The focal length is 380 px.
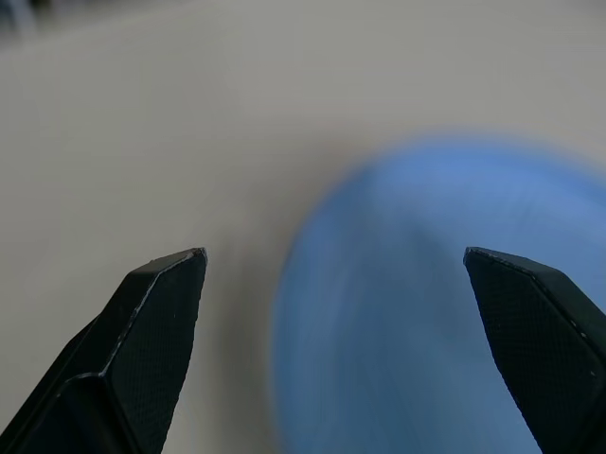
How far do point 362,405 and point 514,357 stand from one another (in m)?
0.045

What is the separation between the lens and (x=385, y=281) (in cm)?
13.1

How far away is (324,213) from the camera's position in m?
0.141

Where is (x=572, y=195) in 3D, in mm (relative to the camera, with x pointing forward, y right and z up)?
(163, 118, 15)

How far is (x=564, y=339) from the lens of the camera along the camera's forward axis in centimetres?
6.4

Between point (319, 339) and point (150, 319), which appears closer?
point (150, 319)

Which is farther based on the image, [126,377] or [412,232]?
[412,232]

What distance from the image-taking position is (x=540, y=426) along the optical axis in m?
0.070

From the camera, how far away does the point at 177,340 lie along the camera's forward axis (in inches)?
3.30

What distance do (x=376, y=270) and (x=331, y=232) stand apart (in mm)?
21

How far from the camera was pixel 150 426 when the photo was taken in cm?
6.7

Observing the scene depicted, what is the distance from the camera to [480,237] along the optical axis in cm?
14.7

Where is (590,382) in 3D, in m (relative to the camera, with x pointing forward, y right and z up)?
(0.061, 0.047, -0.025)

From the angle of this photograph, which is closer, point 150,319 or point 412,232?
point 150,319

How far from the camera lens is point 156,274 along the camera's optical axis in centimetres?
7.2

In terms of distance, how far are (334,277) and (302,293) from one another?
0.042 ft

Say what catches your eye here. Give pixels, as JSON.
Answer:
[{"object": "blue plate", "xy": [426, 303]}]

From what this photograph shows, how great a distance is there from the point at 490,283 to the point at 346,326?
4.7 cm
